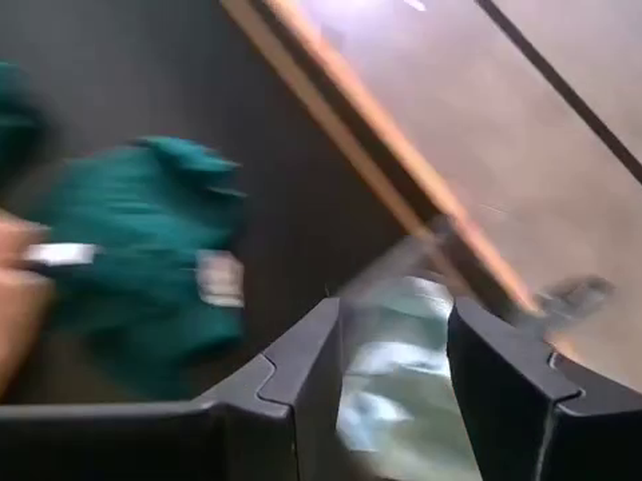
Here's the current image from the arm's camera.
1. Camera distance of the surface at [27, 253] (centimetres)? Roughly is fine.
30 centimetres.
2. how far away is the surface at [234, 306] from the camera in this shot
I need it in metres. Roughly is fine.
0.34 metres.
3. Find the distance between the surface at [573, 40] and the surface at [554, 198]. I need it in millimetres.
723 millimetres.
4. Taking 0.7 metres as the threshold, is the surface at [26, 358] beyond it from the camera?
No.
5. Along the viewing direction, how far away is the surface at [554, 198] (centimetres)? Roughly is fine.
143 centimetres.
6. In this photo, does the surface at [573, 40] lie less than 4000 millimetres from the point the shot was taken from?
Yes.
